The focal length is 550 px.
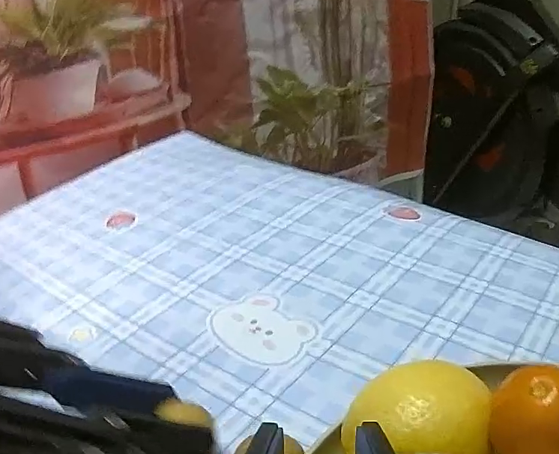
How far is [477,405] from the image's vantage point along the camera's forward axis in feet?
0.56

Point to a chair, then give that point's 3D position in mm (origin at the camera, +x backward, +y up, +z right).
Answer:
(57, 124), at (-830, 167, -348)

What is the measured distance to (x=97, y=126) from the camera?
85.9cm

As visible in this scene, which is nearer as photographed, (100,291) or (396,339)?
(396,339)

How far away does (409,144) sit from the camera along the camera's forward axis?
1.13m

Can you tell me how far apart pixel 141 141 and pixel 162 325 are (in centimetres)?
64.6

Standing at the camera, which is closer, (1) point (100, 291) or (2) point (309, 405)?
(2) point (309, 405)

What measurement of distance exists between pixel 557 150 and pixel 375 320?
2.789 feet

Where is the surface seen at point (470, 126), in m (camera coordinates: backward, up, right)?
(-1.112, 0.215, 0.391)

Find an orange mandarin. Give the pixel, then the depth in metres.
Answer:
[541, 414], 0.146 metres

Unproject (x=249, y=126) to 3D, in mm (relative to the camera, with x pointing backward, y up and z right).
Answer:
(-977, 177, -54)

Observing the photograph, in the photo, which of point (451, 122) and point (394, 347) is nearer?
point (394, 347)

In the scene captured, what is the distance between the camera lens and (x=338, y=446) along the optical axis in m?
0.19

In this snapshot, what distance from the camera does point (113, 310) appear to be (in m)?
0.33

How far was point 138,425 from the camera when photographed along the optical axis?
0.16 metres

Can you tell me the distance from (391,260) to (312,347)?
9.7 centimetres

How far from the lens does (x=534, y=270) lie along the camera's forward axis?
331 mm

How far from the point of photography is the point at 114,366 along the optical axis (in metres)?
0.28

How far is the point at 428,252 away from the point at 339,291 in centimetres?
7.2
